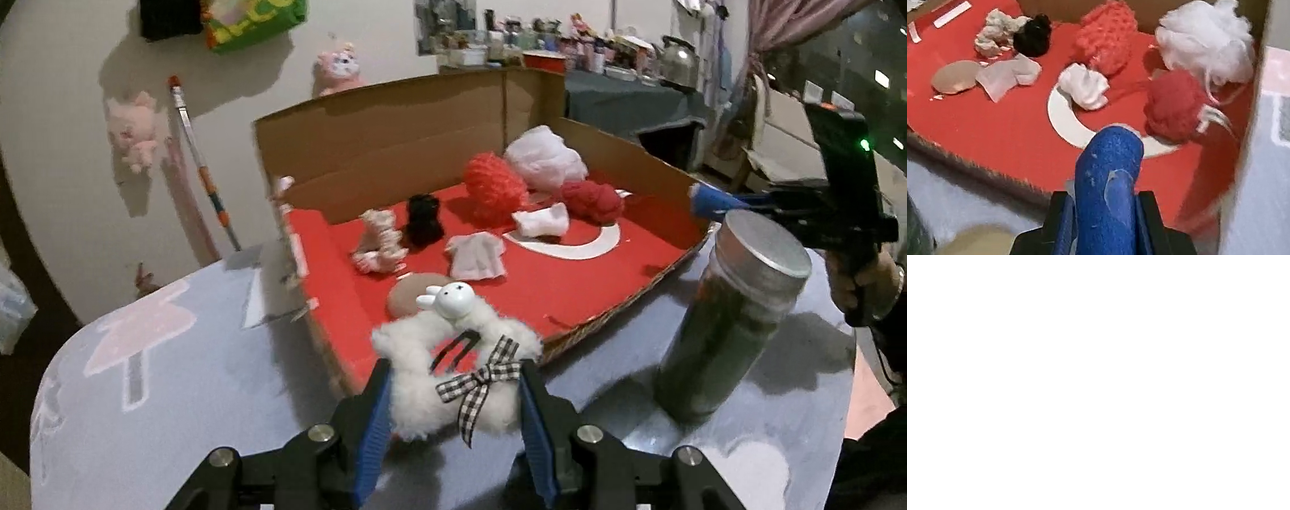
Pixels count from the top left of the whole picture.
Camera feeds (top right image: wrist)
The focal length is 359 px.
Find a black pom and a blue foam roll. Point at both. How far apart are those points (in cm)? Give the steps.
Black pom: pixel (1034, 35), depth ≈ 35.9 cm
Blue foam roll: pixel (1106, 205), depth ≈ 10.6 cm
Offset across the image ≈ 12.8 cm
Depth offset = 35.9 - 10.6 = 25.3 cm
Straight-line distance = sqrt(offset across the image^2 + depth offset^2) = sqrt(12.8^2 + 25.3^2) = 28.4 cm
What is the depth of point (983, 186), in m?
0.232
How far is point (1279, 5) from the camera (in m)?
1.158
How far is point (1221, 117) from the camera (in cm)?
23.3
